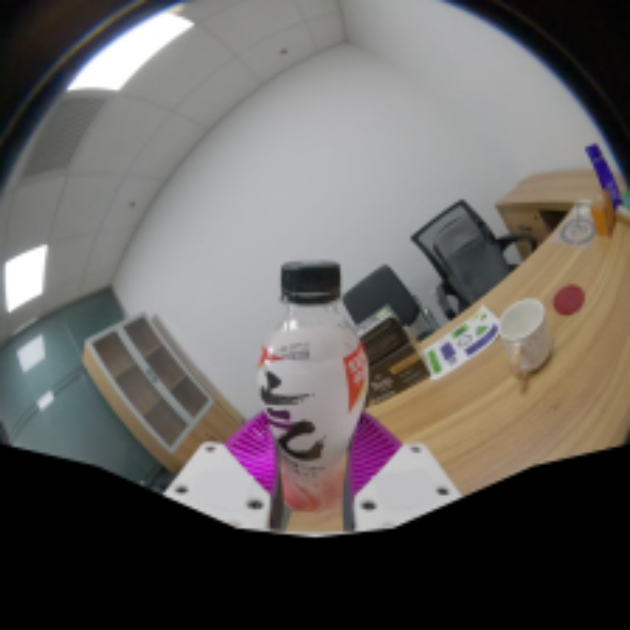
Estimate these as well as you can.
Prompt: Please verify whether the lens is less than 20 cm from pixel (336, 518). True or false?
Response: false

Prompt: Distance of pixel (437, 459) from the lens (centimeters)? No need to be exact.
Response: 29 cm

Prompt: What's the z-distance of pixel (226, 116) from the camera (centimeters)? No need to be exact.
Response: 142 cm

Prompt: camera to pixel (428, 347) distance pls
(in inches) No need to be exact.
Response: 23 in

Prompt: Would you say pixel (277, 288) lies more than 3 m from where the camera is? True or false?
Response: false

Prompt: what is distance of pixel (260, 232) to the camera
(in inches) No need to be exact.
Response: 67 in

